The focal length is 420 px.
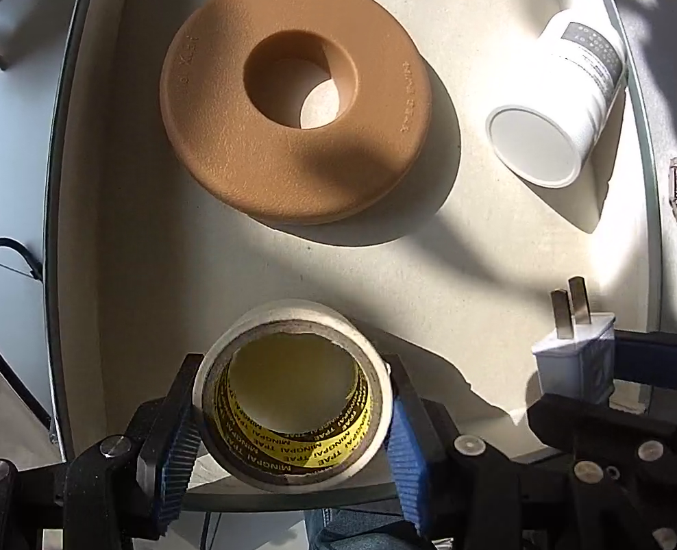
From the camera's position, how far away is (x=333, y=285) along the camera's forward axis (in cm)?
13.2

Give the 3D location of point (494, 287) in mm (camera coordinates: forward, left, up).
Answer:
(145, -56, -5)

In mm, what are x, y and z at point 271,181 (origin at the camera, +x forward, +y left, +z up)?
(110, 18, 25)

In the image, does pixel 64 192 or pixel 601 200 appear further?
pixel 601 200

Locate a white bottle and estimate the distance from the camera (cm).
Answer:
(562,107), 11.0 cm

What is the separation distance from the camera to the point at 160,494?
66 mm

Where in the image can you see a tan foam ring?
(295, 114)

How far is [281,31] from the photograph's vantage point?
4.32 inches

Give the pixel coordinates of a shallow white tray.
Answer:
(110,66)

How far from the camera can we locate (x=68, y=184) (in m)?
0.09

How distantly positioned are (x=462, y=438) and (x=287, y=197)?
7.4 cm

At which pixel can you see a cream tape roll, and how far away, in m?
(295, 403), 0.120 m

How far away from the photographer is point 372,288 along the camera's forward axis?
0.442 ft

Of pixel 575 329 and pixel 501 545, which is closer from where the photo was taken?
pixel 501 545

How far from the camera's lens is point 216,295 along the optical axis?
12.4 cm

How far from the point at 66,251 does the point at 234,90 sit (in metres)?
0.06

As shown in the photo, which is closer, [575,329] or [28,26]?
[575,329]

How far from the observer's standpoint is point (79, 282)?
103 millimetres

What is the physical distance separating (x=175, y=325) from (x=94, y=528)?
0.255 feet

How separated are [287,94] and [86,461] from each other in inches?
4.50

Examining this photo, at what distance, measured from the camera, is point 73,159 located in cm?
9.5
